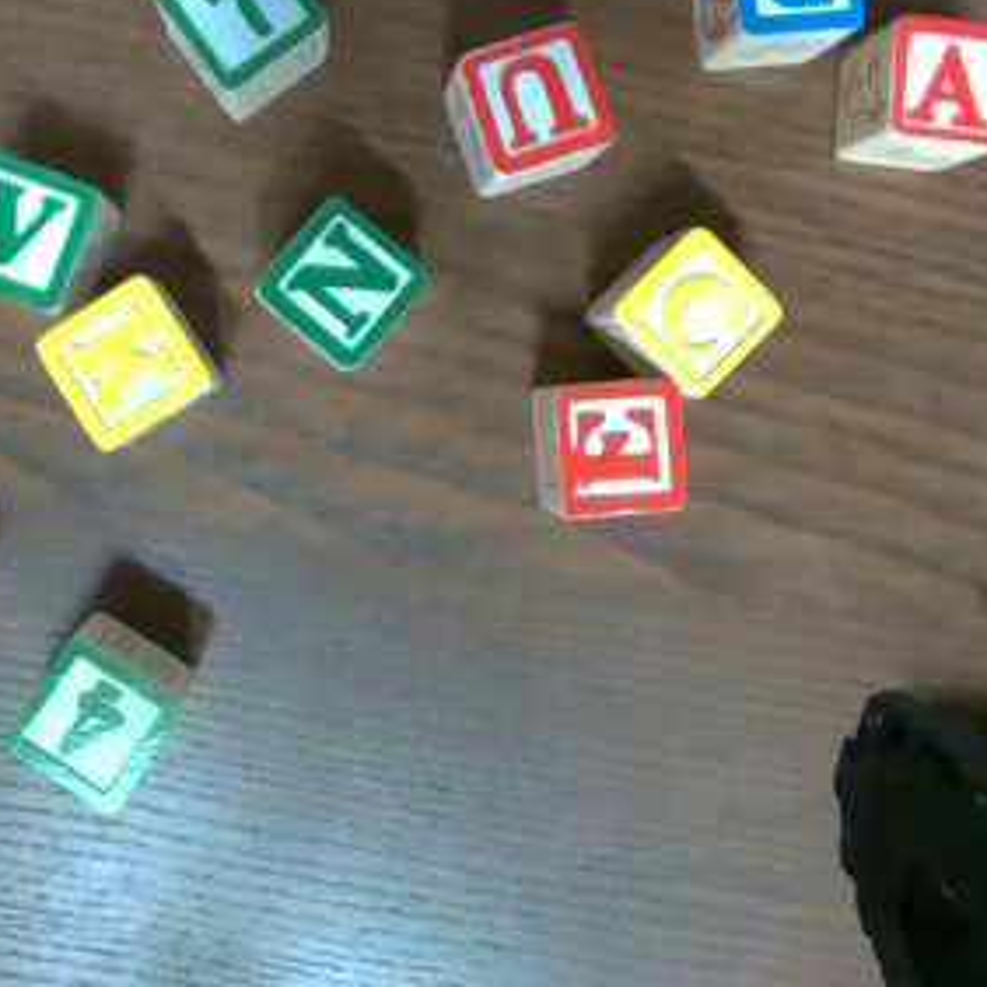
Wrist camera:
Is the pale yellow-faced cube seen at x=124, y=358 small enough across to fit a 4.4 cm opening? yes
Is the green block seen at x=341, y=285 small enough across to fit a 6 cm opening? yes
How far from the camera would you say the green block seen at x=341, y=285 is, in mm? about 260 mm
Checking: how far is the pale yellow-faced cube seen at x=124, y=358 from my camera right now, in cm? about 25.7 cm
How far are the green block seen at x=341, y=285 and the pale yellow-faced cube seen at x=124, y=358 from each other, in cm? about 5.2 cm
